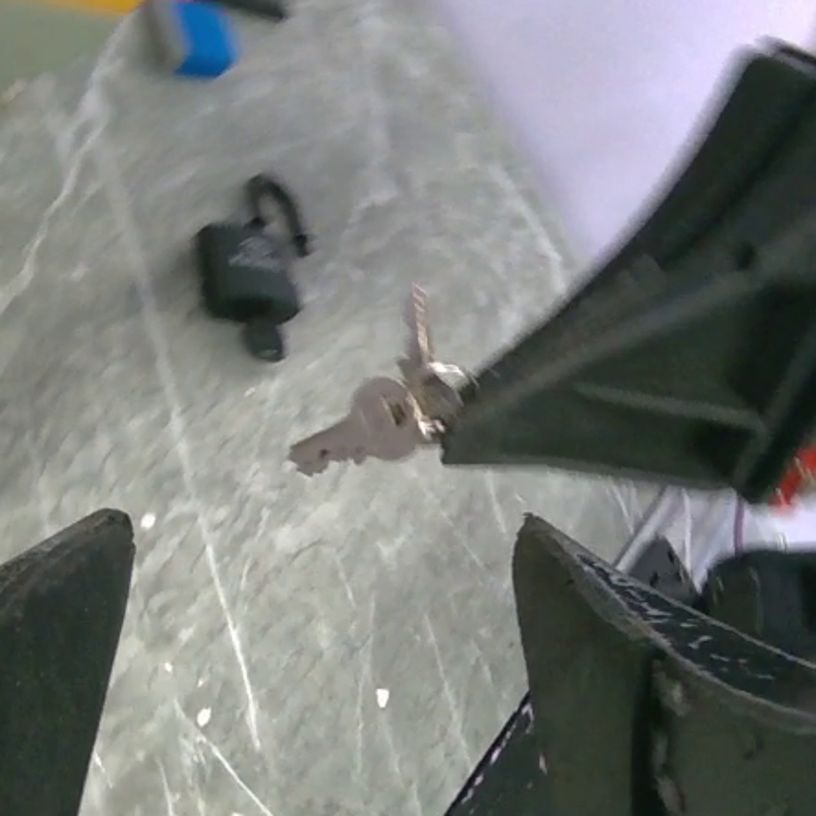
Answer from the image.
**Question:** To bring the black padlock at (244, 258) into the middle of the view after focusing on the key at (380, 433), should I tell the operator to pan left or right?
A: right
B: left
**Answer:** B

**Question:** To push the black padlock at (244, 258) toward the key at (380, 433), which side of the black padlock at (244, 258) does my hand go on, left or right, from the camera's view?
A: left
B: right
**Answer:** A

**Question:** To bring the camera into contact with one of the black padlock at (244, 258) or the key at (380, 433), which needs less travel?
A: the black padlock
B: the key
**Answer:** B

